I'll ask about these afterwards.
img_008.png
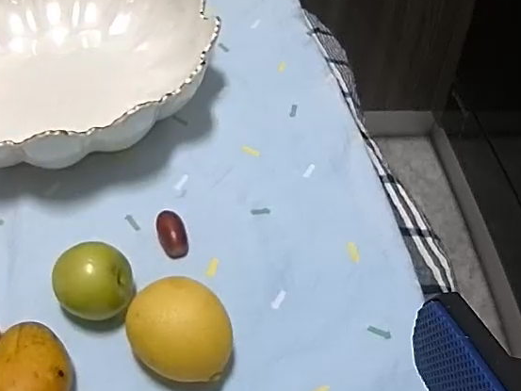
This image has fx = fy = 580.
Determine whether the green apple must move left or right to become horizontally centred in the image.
right
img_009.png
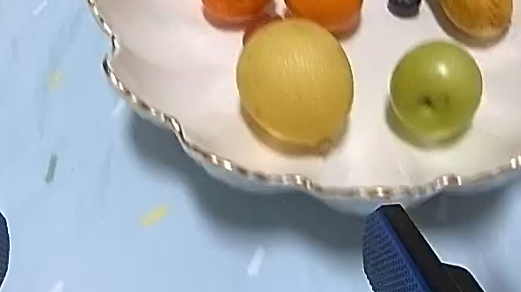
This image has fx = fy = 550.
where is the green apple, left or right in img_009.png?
right
